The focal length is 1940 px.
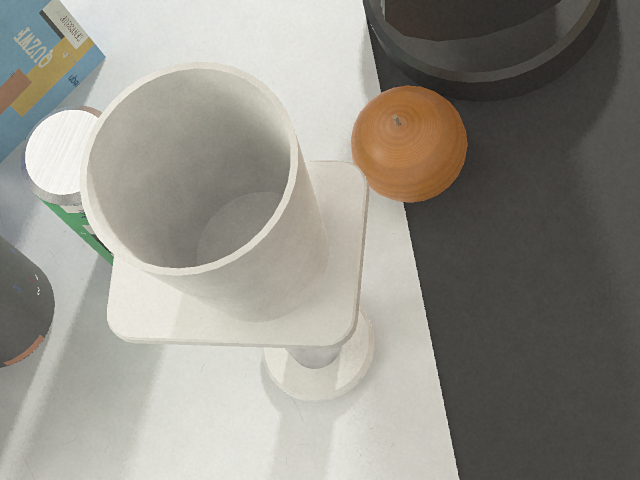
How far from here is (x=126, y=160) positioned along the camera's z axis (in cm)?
81.5

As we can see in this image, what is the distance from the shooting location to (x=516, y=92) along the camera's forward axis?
1.052m

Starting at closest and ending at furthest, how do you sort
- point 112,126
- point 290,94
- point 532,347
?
point 112,126, point 532,347, point 290,94

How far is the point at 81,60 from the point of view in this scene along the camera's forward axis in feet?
3.641

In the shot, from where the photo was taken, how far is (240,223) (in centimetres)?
88.4

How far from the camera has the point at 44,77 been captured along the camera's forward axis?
1.094 metres

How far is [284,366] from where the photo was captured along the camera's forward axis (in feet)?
3.387

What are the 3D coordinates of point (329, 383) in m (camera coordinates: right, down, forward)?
(0.005, 0.076, 1.024)

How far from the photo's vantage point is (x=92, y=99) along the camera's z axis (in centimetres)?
112.0

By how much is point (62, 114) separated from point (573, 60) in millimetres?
280

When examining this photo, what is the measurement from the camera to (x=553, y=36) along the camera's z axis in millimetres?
1030

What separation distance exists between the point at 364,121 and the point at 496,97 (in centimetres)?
8.2

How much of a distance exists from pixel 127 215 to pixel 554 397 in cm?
28.9

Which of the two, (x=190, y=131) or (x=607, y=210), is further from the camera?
(x=607, y=210)

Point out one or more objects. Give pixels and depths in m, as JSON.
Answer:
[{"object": "cup", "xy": [207, 190], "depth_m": 0.873}]

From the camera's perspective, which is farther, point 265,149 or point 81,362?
point 81,362

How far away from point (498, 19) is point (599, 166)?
10.4 cm

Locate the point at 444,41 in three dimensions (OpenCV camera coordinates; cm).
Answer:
(6.7, -10.7, 104.3)
